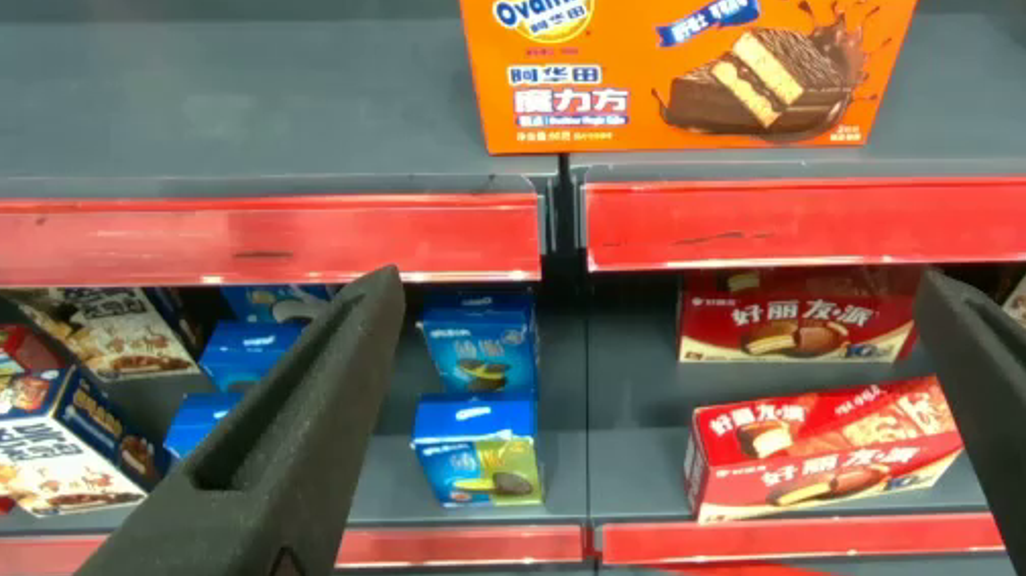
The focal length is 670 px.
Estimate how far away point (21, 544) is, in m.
0.613
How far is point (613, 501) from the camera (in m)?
0.646
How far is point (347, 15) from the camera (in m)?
0.394
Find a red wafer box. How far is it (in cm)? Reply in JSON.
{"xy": [811, 450], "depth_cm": 55.9}
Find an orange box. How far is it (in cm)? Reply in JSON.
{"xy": [652, 47], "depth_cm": 27.6}
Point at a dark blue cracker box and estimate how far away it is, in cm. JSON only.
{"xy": [60, 456], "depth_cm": 55.8}
